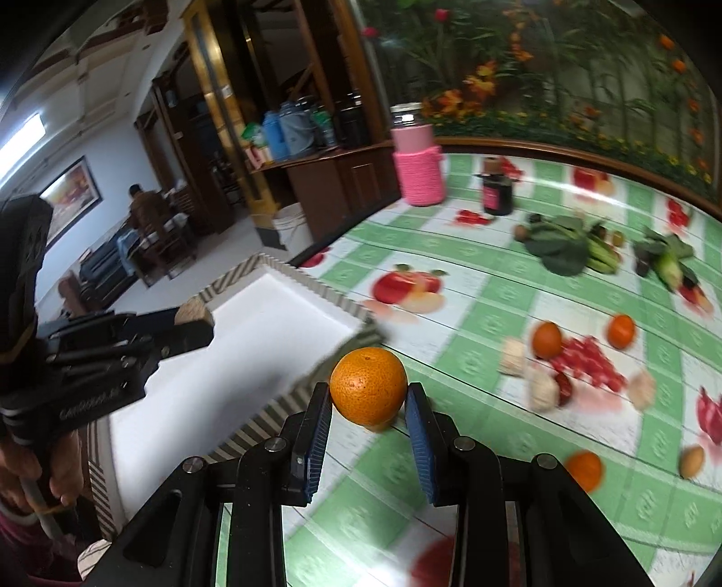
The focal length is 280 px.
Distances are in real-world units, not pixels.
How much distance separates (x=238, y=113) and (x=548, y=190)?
6.586 feet

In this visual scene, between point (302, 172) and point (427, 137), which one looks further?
point (302, 172)

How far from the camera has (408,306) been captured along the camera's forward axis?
0.283 m

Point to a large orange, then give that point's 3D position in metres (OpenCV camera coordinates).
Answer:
[368,393], at (0.002, 0.028, 0.107)

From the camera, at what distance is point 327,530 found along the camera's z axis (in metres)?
0.145

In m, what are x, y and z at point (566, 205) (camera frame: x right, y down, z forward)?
(0.362, -0.207, 0.368)

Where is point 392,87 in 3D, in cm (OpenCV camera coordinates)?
(14.7, -116.6, 102.2)

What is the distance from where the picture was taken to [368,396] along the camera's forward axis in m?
0.107

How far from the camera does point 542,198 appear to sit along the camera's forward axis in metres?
0.396

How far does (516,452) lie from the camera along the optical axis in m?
0.155

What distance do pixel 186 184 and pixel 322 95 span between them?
2723mm

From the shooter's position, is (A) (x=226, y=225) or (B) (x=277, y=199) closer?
(B) (x=277, y=199)

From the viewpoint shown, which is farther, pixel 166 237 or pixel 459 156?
pixel 166 237

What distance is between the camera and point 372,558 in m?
0.126

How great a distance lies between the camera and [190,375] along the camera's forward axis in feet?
0.867

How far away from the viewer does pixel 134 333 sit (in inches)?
5.30

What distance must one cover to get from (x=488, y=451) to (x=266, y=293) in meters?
0.325

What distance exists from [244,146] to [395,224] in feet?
6.079

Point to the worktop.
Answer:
(474, 289)
